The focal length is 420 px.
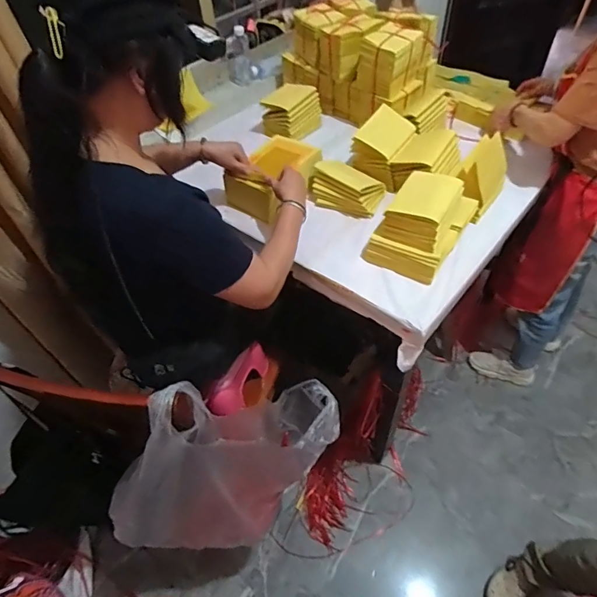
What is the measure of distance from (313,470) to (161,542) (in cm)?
63.1

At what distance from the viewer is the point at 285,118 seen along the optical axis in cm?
124.0

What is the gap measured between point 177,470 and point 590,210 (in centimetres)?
115.8

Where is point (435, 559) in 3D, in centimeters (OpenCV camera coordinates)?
(43.4, 82.7, 134.6)

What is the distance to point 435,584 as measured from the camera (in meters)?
1.32

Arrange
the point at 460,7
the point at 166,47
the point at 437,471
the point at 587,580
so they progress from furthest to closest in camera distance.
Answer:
the point at 460,7 > the point at 437,471 > the point at 587,580 > the point at 166,47

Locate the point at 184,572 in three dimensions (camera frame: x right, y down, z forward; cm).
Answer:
(-34.5, 82.9, 128.3)

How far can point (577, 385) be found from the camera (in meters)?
1.54

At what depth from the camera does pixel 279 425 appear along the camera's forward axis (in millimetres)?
1020

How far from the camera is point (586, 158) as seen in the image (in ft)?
3.40

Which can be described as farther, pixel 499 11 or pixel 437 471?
pixel 499 11

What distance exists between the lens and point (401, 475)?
4.741ft

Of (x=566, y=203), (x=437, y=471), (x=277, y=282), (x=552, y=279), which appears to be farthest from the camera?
(x=437, y=471)

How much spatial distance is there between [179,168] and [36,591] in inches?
35.56

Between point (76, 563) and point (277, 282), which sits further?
point (76, 563)

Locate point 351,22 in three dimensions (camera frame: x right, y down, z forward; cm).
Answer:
(14.7, -77.1, 118.5)

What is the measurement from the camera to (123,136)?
669 mm

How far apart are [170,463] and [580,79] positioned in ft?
3.73

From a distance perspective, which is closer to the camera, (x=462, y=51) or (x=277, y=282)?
(x=277, y=282)

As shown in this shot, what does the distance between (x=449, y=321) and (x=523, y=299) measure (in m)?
0.37

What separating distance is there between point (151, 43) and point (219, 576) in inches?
55.05

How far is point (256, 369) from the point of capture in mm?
1214

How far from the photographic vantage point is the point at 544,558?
3.478ft
